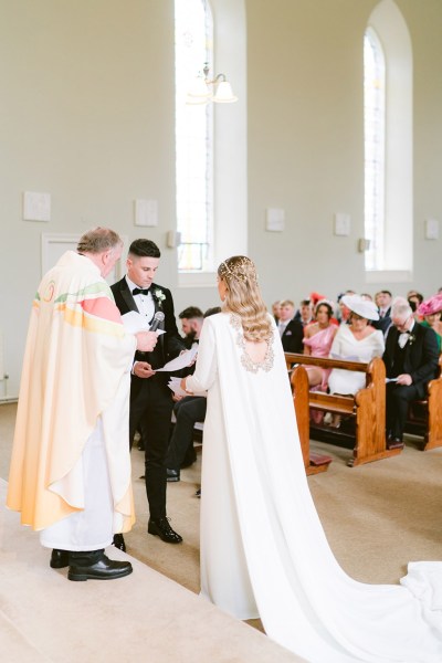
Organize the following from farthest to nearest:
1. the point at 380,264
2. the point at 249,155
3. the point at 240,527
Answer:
the point at 380,264, the point at 249,155, the point at 240,527

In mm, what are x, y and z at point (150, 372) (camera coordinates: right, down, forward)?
(-391, 231, 4004)

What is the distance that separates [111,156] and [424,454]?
5755 millimetres

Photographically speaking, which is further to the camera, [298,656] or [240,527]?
[240,527]

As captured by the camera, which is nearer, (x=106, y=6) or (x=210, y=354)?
(x=210, y=354)

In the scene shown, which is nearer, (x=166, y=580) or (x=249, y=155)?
(x=166, y=580)

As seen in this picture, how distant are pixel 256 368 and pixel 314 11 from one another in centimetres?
1029

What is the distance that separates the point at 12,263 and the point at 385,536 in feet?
19.6

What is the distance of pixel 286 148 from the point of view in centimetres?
1193

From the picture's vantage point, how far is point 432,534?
4.68 m

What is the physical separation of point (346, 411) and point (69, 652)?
4029 millimetres

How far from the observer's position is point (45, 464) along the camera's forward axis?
3.26 m

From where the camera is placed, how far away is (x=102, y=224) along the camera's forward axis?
31.9 ft

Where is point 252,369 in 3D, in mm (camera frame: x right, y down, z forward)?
(153, 185, 3486)

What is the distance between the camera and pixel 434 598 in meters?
3.65

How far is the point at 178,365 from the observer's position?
3863 millimetres

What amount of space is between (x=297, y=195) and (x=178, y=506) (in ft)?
26.5

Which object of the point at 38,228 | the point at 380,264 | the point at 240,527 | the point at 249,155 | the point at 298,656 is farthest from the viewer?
the point at 380,264

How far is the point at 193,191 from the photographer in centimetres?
1162

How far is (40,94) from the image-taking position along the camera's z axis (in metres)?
8.96

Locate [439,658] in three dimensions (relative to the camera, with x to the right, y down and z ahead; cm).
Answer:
(95, 142, 312)

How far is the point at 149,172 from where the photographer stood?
33.2ft

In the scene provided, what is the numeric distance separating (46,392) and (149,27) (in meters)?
8.04
